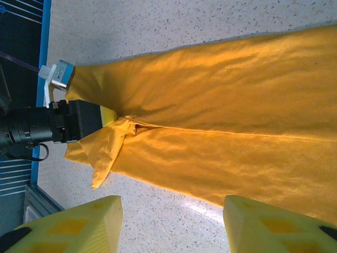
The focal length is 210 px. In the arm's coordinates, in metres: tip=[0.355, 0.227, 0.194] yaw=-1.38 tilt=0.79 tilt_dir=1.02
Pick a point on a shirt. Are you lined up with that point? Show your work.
Shirt: at (210, 105)
Going straight down, the gripper lands at: (263, 163)
Gap right in the picture ≈ -0.064 m
Gap up in the picture ≈ 0.073 m
Picture right, in the arm's axes = (cos(yaw), sin(yaw)) = (cos(-1.38), sin(-1.38)) = (0.190, -0.982)
Picture up, in the arm's axes = (-sin(yaw), cos(yaw)) = (0.982, 0.190)
Move = gap right × picture right + gap up × picture up = -0.064 × (0.190, -0.982) + 0.073 × (0.982, 0.190) = (0.060, 0.077) m
Target = tip + move = (0.355, 0.227) + (0.060, 0.077) = (0.415, 0.304) m
Distance to move = √(0.060² + 0.077²) = 0.098 m
Lined up (within 0.02 m)? 0.098 ≥ 0.02, so no
